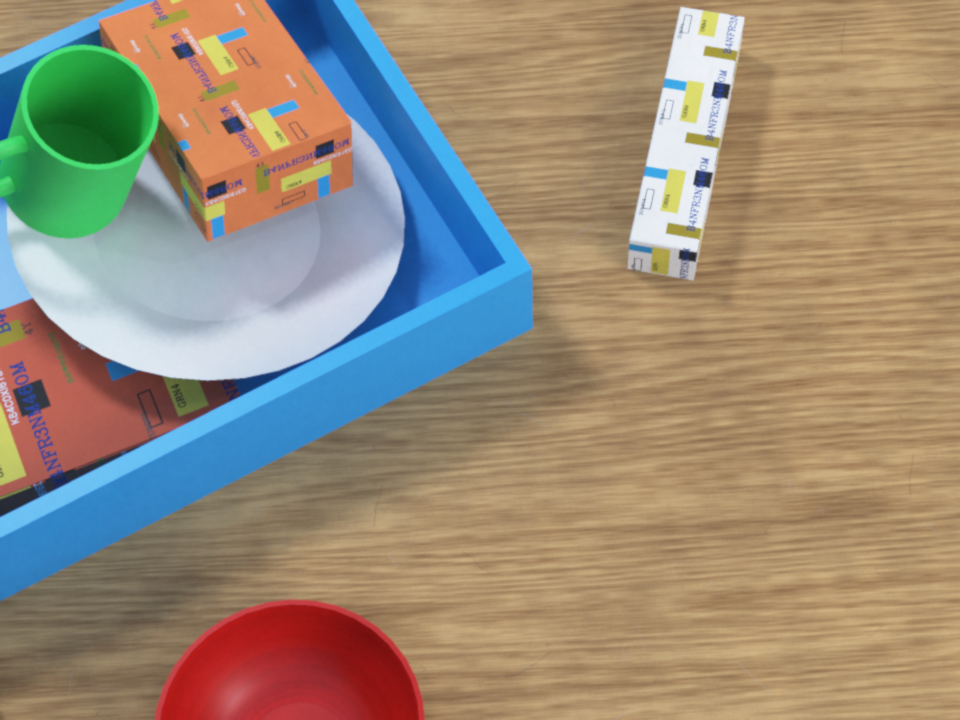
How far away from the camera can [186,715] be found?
1184 mm

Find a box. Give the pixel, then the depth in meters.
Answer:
(685, 144), 1.336 meters

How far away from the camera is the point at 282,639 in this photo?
1.206 metres

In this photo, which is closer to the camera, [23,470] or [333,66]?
[23,470]

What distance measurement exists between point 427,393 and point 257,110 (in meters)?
0.200

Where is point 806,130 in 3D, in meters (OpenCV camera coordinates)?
(0.212, -0.149, 1.382)

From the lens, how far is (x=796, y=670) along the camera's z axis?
121.6 cm

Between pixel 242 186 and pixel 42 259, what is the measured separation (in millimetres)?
133

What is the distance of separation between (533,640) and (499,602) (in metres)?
0.031

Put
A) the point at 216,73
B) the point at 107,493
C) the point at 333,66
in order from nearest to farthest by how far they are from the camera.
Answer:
the point at 107,493 < the point at 216,73 < the point at 333,66

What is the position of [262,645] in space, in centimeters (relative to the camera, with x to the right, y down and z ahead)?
(-12.3, 16.2, 120.5)

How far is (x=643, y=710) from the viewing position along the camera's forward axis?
120.8 centimetres

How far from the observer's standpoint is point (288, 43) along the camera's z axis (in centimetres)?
131.4

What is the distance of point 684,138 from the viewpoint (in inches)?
52.67

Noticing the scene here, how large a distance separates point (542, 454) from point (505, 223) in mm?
164

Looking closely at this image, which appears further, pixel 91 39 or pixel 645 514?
pixel 91 39

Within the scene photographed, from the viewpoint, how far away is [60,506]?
119.4 centimetres

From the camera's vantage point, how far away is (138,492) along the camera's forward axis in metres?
1.228
